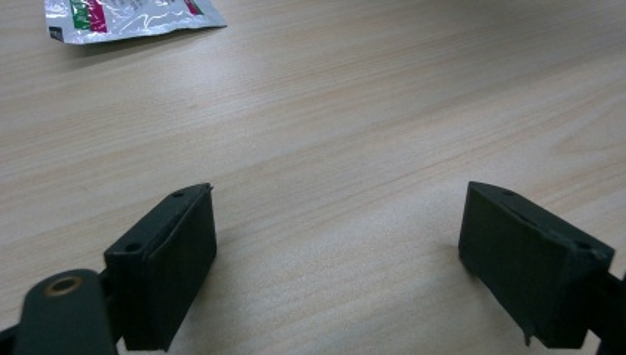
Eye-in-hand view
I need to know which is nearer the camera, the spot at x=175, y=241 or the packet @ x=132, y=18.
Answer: It looks like the spot at x=175, y=241 is nearer.
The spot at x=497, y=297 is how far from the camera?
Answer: I'd estimate 7.7 centimetres.
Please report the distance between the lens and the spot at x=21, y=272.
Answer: Roughly 9.9 centimetres.
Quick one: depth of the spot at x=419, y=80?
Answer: 15.4 centimetres or so.
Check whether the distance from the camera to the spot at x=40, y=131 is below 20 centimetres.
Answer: Yes.
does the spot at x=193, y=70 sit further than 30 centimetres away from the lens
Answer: No.
